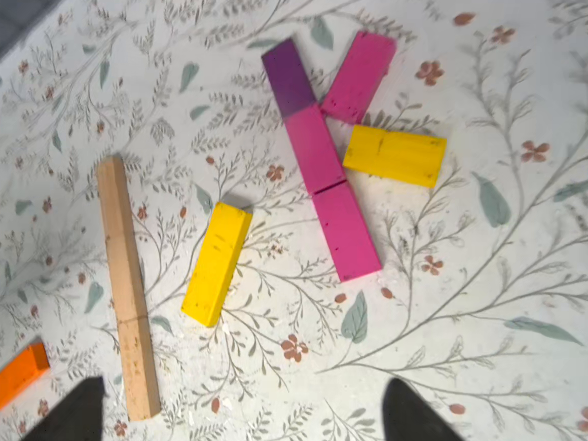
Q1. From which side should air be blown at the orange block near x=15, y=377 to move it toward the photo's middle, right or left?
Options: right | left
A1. left

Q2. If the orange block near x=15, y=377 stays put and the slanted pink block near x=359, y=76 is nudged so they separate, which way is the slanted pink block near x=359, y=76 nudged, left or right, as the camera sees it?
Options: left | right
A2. right

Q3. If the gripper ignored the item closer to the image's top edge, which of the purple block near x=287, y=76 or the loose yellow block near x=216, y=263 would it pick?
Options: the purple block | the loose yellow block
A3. the loose yellow block

